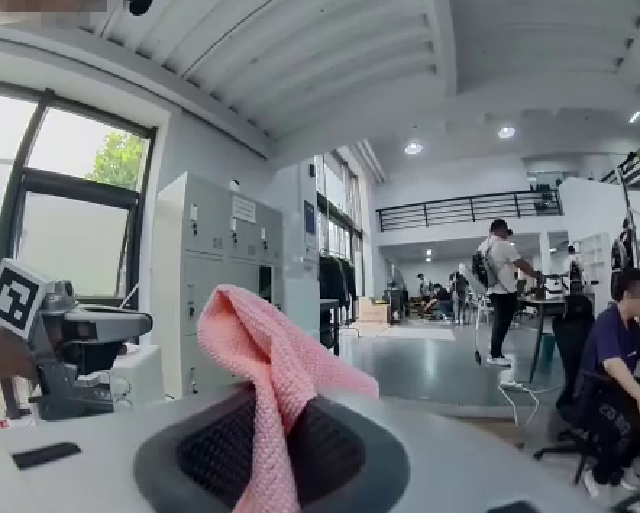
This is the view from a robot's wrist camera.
**Question:** The surface at (x=291, y=157) — depth? A rough figure will do.
**Answer:** Roughly 2.3 m

**Question:** Tell me the distance from the viewpoint to the surface at (x=226, y=139). A rough figure will do.
**Answer:** Roughly 1.8 m

**Question:** Estimate, in the real 3D scene, the distance from the surface at (x=352, y=110) to the surface at (x=271, y=235). A rough figure will do.
**Answer:** Roughly 1.4 m

**Question:** is the surface at (x=267, y=207) closer than 2 m to the camera
**Answer:** Yep

**Question:** Distance of the surface at (x=201, y=184) from the lens? A rough figure will do.
**Answer:** Roughly 1.1 m

**Question:** What's the straight distance from the surface at (x=201, y=184) over to the surface at (x=267, y=207)? A rough figure will do.
**Answer:** Roughly 0.6 m

**Question:** What depth does the camera see the surface at (x=271, y=235) at? A rough figure will do.
**Answer:** Roughly 1.6 m

